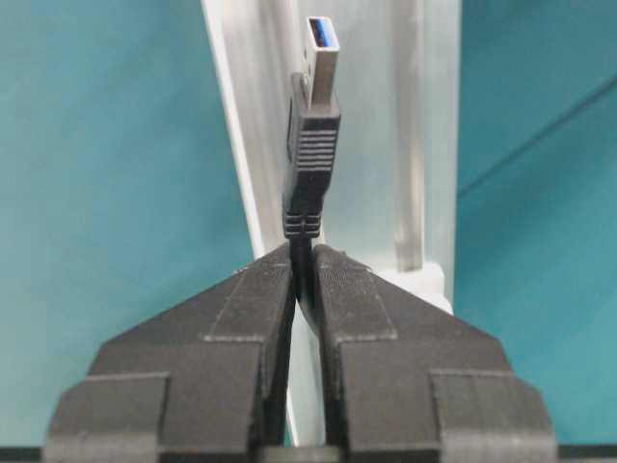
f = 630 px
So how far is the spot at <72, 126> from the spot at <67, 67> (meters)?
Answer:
About 0.017 meters apart.
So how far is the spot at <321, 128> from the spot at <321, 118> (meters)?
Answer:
About 0.003 meters apart.
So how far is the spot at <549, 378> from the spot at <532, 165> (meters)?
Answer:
About 0.110 meters apart.
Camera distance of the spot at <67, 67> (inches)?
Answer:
The camera is 6.4 inches from the spot at <67, 67>.
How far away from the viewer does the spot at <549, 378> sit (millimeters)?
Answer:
Its depth is about 268 millimeters.
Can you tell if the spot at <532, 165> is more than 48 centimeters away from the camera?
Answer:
No.
